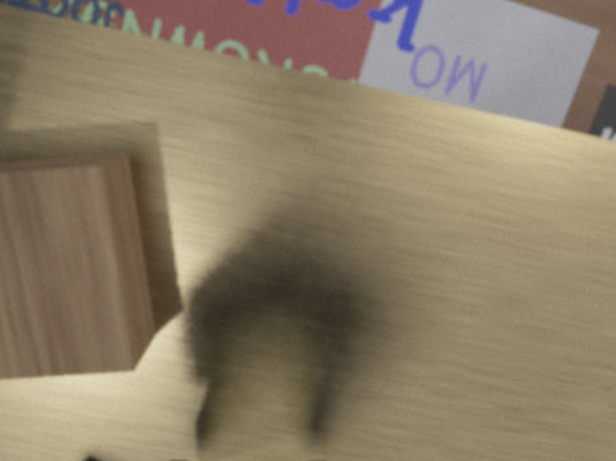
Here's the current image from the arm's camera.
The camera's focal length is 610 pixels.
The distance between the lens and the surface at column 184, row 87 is 13.2 centimetres.
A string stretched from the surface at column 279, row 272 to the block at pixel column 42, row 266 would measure 5.0 centimetres.
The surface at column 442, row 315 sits 14.4 centimetres from the camera.
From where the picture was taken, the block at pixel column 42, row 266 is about 12.3 centimetres away.
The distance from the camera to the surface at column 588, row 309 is 14.3 centimetres.
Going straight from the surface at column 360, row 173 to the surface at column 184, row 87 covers 4.2 centimetres.
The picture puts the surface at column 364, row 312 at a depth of 14.4 centimetres.
